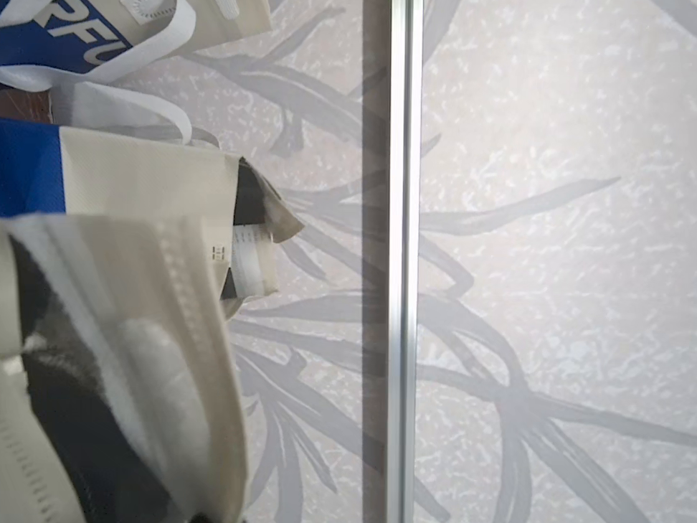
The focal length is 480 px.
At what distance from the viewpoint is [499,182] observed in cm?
57.3

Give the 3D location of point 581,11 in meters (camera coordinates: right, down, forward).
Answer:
(0.210, -0.224, 0.542)

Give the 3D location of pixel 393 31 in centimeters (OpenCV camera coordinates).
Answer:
(3.6, -20.7, 49.5)

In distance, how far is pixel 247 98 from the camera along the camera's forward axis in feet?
1.764

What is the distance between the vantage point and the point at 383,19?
53.1cm

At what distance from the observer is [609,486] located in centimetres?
64.6

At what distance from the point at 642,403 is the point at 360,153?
1.287 feet

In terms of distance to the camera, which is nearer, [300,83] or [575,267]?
[300,83]

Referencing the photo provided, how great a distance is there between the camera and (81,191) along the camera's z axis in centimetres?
18.9

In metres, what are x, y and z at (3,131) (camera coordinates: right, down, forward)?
(-0.146, -0.052, 0.176)

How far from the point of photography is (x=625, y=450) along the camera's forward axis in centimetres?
63.8

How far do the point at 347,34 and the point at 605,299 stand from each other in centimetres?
37.6

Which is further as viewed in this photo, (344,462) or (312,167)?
(344,462)

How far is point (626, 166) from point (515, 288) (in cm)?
14.9

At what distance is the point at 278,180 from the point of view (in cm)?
55.8

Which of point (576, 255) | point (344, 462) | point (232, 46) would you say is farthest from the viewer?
point (344, 462)

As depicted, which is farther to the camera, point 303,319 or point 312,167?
point 303,319

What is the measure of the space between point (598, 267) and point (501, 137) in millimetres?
162

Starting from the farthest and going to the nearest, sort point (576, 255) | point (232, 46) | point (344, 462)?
point (344, 462) > point (576, 255) > point (232, 46)

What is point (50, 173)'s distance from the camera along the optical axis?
7.20 inches

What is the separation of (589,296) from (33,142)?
0.570 m

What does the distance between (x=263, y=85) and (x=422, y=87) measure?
16.8cm

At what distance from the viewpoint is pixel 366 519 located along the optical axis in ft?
2.133
